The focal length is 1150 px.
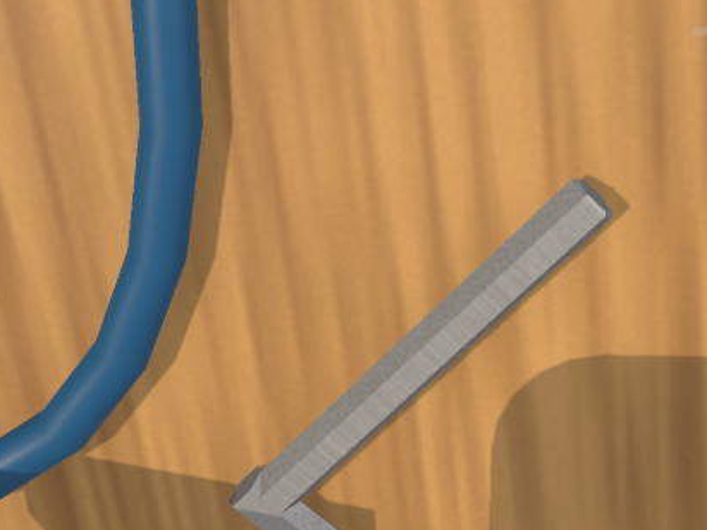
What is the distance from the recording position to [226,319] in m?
0.124

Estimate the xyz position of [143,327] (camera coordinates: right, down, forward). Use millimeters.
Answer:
(-21, 6, 119)

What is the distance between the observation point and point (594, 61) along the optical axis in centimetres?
10.9

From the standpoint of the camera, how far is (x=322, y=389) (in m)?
0.126

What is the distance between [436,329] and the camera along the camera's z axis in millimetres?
117

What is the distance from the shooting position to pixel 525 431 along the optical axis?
4.95 inches

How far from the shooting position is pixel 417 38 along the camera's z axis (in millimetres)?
110

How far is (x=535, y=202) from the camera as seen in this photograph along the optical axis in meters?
0.115

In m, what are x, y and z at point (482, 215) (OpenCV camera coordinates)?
(0.013, -0.005, 0.116)

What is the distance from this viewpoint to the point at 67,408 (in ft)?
0.404
